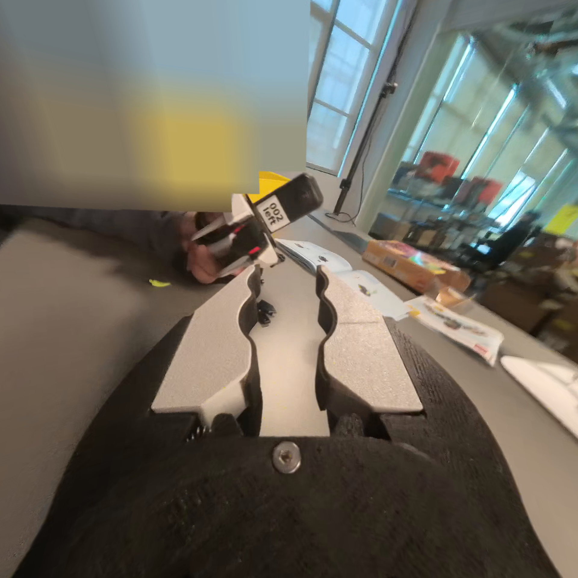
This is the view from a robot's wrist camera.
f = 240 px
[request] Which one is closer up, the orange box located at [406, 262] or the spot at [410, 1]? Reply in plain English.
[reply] Should be the orange box located at [406, 262].
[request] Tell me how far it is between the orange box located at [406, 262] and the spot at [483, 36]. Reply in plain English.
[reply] Estimated: 4.89 meters.
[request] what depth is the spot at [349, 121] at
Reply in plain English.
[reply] 3.18 meters.
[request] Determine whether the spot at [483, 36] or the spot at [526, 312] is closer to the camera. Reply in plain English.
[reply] Looks like the spot at [526, 312].
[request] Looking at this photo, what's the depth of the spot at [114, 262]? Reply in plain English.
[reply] 0.28 meters.
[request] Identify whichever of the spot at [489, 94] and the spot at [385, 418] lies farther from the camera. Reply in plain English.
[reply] The spot at [489, 94] is further.
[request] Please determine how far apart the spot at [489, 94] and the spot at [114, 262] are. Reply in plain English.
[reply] They're about 5.84 meters apart.
